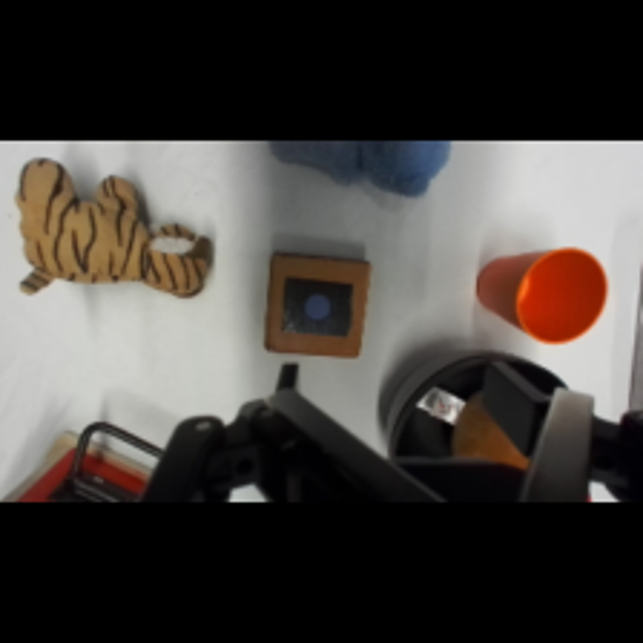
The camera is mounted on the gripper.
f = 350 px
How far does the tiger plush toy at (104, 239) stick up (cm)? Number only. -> 7.2
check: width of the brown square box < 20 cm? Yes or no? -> Yes.
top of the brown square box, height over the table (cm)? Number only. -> 3.9
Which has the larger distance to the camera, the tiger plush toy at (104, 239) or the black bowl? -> black bowl
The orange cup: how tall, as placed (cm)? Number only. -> 8.2
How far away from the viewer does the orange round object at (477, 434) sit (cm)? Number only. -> 31.7
